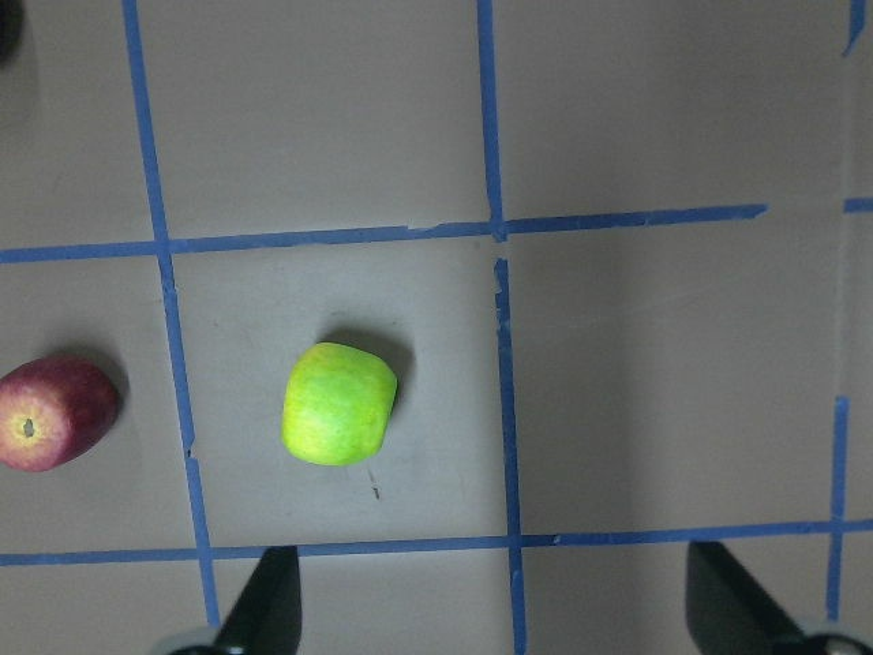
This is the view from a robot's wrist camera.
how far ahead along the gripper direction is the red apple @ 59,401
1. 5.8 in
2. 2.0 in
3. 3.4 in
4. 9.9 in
4.
